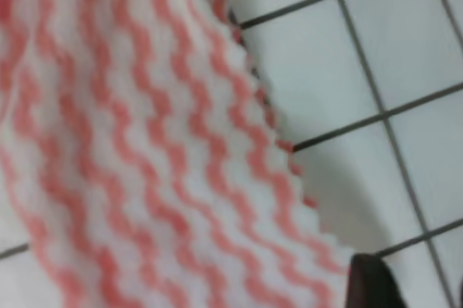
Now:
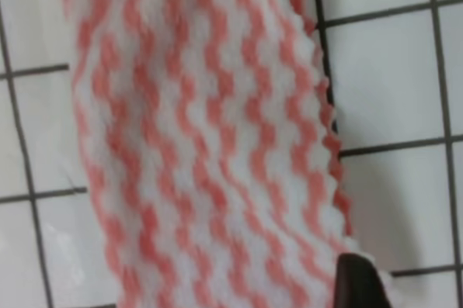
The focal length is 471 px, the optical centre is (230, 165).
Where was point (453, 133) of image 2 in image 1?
[387, 109]
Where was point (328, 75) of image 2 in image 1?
[258, 77]
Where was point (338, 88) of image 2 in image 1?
[270, 88]
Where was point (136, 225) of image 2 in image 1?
[93, 273]
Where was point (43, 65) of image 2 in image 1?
out of view
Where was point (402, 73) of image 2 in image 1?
[328, 61]
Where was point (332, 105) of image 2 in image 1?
[268, 105]
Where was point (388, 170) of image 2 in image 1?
[338, 155]
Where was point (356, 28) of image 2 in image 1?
[275, 26]
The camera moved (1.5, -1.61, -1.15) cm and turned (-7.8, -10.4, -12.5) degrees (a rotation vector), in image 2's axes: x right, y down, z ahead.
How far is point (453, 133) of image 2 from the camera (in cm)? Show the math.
In image 1: (387, 109)
Lens distortion: small
Corrected for the turn = (387, 109) rotated by (7.8, 10.4, 12.5) degrees = (511, 85)
Disparity in x = 511 - 453 = 58 px
Pixels from centre = 511 - 230 = 281 px
Depth = (focal length · move right - pixels from centre · move ahead) / disparity = (471 · 1.5 - 281 · (-1.15)) / 58 = (706.5 - (-323.15)) / 58 = 1029.65 / 58 = 17.8 cm
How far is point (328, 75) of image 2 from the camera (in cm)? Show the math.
In image 1: (258, 77)
Lens distortion: small
Corrected for the turn = (258, 77) rotated by (7.8, 10.4, 12.5) degrees = (375, 23)
Disparity in y = 23 - 75 = -52 px
Pixels from centre = 23 - 165 = -142 px
Depth = (focal length · move down - pixels from centre · move ahead) / disparity = (471 · (-1.61) - (-142) · (-1.15)) / (-52) = (-758.31 - 163.3) / (-52) = -921.61 / (-52) = 17.7 cm
